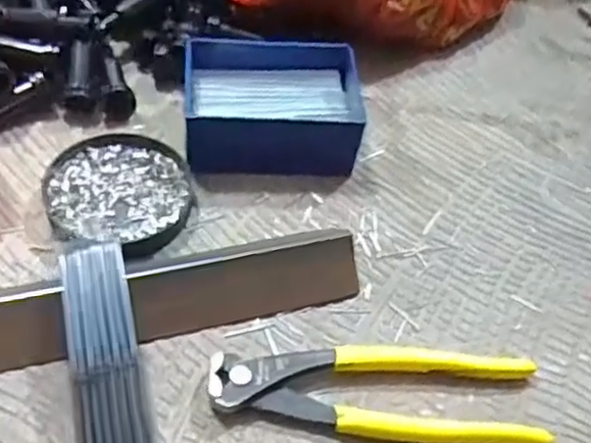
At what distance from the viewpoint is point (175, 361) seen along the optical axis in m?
0.34

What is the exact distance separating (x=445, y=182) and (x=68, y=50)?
264 mm

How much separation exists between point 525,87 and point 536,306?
0.703 ft

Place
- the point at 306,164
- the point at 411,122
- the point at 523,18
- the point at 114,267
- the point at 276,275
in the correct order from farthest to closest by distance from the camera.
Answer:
the point at 523,18
the point at 411,122
the point at 306,164
the point at 276,275
the point at 114,267

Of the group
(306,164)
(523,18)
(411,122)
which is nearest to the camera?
(306,164)

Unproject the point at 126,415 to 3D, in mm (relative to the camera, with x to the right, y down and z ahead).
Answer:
(-77, 88, 299)

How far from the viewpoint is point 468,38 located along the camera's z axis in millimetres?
559

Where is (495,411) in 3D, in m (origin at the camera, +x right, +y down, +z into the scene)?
(0.101, 0.096, 0.342)

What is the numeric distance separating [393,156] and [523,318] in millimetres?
138

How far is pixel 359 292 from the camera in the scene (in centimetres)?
37.7

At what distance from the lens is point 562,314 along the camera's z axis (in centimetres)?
38.8

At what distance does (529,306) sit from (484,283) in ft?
0.09

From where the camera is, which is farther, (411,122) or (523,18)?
(523,18)

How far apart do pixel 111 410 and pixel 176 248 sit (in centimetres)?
10.9

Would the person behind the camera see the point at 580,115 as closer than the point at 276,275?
No

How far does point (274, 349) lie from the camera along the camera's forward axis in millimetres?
349

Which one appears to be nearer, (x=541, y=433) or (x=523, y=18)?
(x=541, y=433)

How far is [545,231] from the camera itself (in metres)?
0.43

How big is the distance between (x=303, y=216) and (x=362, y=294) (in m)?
0.06

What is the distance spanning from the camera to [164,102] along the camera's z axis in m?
0.46

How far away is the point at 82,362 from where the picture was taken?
303mm

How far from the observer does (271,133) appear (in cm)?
40.9

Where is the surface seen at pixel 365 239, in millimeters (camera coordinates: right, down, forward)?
(42, 11, 403)
